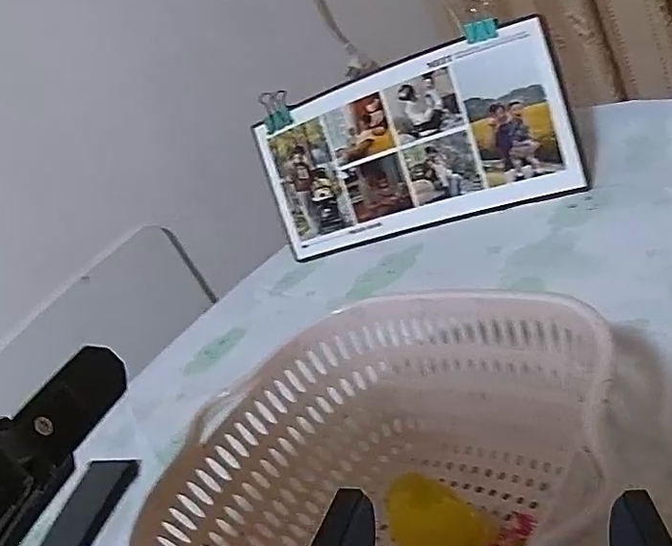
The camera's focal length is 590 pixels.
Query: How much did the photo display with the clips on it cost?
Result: I can't tell its price from the photo.
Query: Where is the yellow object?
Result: The yellow object is in the basket.
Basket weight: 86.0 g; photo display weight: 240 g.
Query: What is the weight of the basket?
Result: The basket weighs 86.0 g.
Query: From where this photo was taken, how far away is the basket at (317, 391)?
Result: 274 millimeters
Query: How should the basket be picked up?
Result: Grip it gently by the rim and keep it level so that nothing falls out.
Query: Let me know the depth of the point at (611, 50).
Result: 877 millimeters
